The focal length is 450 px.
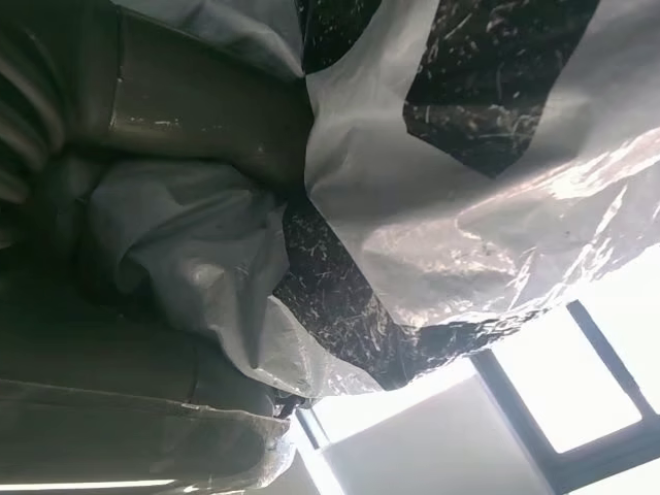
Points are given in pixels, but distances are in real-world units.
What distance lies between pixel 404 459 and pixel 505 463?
1.946 ft

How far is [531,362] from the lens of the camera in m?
2.648

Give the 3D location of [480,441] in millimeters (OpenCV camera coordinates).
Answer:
(891, 1153, 2590)

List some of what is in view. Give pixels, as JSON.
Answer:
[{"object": "package", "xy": [521, 175]}]

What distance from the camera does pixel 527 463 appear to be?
2479 mm

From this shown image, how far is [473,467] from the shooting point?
258.2cm

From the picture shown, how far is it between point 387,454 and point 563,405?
109.5 centimetres

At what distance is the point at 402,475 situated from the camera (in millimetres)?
2718

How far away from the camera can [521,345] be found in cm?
268.3

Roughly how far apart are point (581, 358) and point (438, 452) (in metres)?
1.011

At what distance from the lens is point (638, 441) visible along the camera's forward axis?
236.3 cm

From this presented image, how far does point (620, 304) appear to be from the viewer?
99.32 inches

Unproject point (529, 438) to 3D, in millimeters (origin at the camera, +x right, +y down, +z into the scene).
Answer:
(1166, 1117, 2540)

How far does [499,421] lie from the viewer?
2.570 metres

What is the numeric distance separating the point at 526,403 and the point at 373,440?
96.4 centimetres
